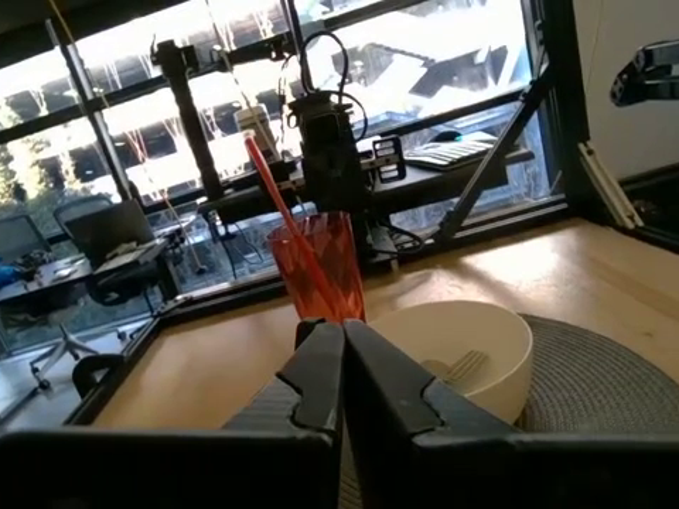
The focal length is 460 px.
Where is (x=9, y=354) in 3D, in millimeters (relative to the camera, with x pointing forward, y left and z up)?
(3607, 2797, -845)

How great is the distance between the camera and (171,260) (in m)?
2.708

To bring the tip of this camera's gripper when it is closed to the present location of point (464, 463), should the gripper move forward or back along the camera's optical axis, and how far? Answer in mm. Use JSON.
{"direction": "back", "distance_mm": 65}

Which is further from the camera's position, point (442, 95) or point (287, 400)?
point (442, 95)

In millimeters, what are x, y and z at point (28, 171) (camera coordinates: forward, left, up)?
(3164, 2285, 610)

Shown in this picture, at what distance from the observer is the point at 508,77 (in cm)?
316.7

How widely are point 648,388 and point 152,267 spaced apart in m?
2.557

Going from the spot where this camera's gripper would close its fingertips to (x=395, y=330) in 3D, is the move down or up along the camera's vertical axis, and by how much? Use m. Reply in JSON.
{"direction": "down", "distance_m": 0.054}

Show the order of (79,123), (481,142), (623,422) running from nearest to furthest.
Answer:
(623,422) < (481,142) < (79,123)

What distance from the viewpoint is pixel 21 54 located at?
2974 mm

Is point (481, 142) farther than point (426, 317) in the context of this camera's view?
Yes

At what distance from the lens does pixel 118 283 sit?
2653mm

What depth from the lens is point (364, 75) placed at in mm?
3152

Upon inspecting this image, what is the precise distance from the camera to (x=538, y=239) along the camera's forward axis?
71.9 centimetres

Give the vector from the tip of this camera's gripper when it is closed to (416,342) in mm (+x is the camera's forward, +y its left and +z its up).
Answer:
(343, -73, -66)

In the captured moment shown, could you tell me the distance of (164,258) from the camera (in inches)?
98.22

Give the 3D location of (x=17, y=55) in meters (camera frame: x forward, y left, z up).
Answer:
(2.974, 2.231, 1.380)

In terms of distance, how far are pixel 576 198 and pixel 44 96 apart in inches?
137.99

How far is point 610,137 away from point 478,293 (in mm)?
384

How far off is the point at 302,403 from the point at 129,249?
9.532 feet

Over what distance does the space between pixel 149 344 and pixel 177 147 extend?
2.694m

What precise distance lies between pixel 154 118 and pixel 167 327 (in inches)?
106.71

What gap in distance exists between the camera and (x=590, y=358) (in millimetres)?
416

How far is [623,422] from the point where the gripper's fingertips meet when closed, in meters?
0.317

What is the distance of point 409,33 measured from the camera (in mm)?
3080

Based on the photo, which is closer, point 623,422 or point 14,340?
point 623,422

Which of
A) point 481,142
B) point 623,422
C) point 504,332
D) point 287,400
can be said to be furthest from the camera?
point 481,142
